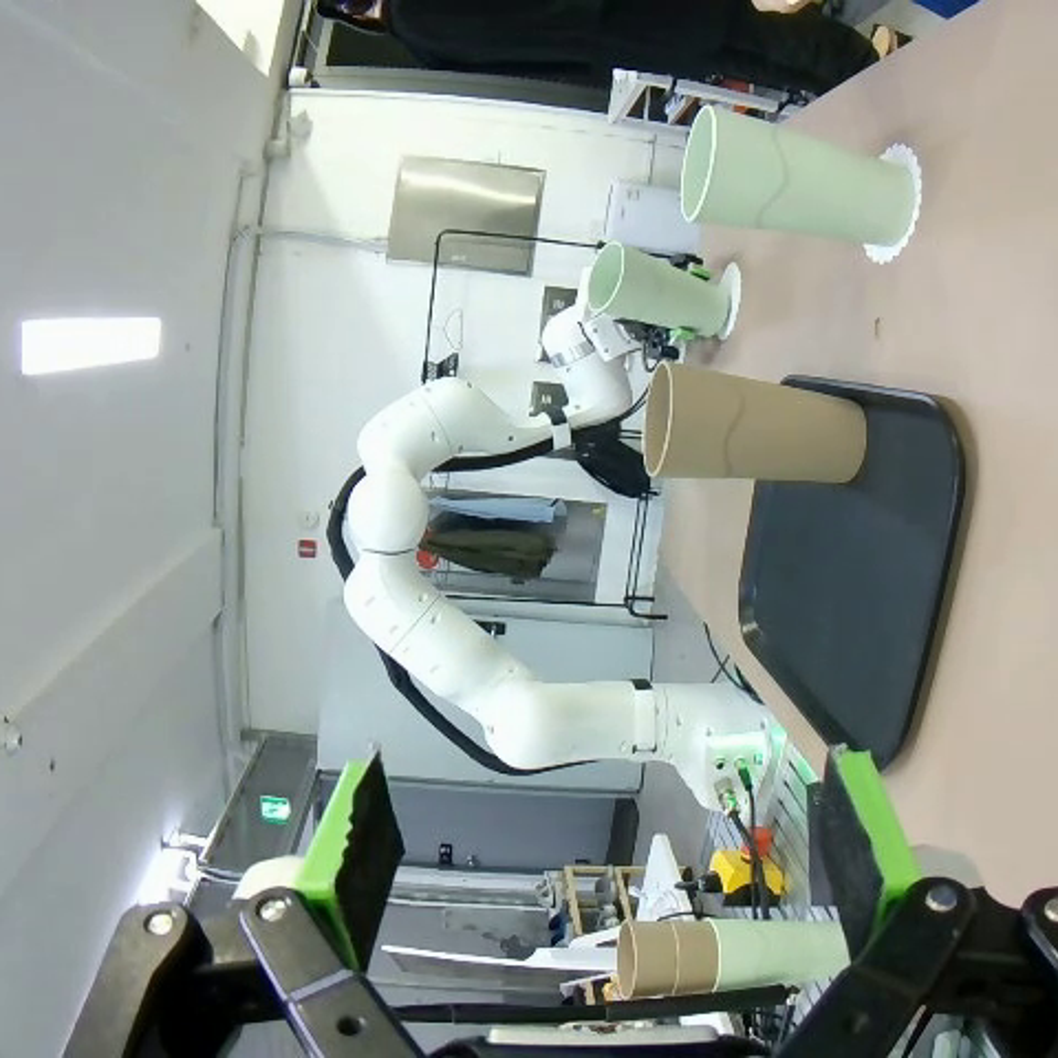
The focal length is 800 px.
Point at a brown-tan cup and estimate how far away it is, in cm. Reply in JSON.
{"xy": [715, 424], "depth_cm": 54.6}
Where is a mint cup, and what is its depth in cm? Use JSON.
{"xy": [754, 175], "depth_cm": 48.2}
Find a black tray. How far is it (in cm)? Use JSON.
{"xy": [843, 583], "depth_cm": 60.1}
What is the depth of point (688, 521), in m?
1.060
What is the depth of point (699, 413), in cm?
54.2
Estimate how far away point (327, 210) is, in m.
3.897
